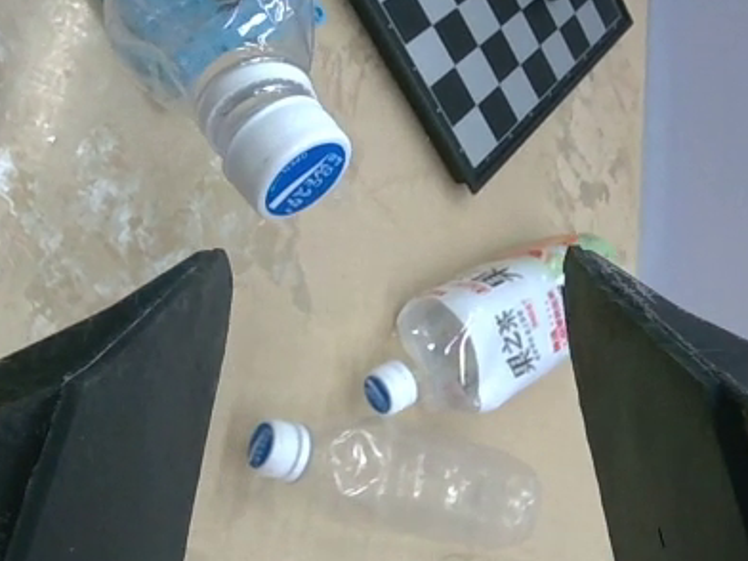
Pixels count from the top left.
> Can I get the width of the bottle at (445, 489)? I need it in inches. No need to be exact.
2
